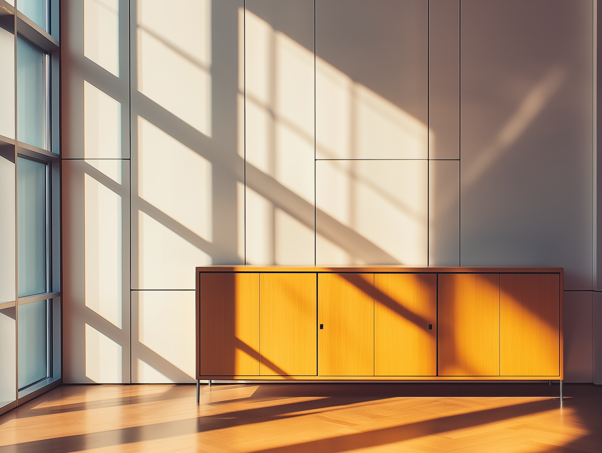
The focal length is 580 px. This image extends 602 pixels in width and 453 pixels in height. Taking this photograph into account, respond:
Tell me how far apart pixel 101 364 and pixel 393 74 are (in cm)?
379

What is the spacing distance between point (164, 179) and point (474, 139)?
2.88m

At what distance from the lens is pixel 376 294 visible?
470 cm

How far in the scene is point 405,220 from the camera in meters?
5.30

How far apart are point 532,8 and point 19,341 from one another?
5388 millimetres

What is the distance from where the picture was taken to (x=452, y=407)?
176 inches

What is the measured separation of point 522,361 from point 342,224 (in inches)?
76.1

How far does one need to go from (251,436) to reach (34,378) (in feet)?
7.88

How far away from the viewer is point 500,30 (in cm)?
534

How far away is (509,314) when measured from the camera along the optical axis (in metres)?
4.65

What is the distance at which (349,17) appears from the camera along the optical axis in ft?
17.6

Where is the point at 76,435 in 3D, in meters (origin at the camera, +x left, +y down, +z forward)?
(1.48, 1.39, 3.85)

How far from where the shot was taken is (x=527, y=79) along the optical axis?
5317mm

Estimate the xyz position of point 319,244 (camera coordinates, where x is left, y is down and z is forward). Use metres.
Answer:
(-0.17, 0.16, 5.31)

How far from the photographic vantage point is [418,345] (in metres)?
4.68

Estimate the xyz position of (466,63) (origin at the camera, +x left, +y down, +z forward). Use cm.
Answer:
(-153, -150, 534)

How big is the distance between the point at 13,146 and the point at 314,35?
273 centimetres

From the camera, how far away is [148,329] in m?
5.35
